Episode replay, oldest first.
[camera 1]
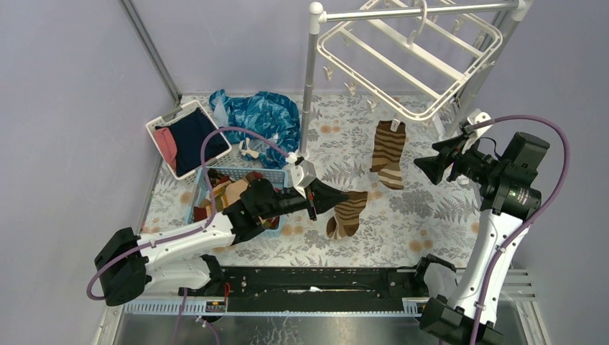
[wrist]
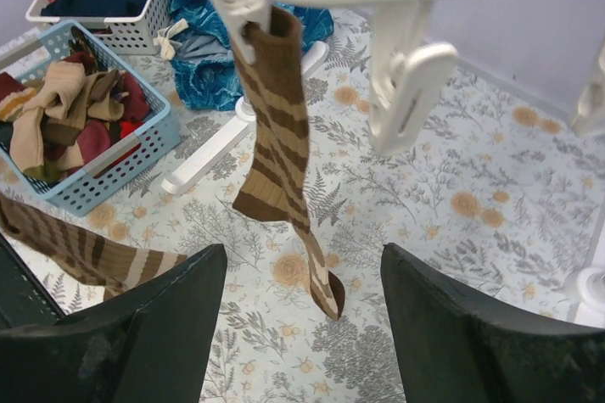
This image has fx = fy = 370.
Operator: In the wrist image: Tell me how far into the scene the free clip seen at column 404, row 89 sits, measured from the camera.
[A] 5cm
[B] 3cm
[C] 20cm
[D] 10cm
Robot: [D] 10cm
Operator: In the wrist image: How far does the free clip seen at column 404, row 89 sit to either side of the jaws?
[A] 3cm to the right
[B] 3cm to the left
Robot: [A] 3cm to the right
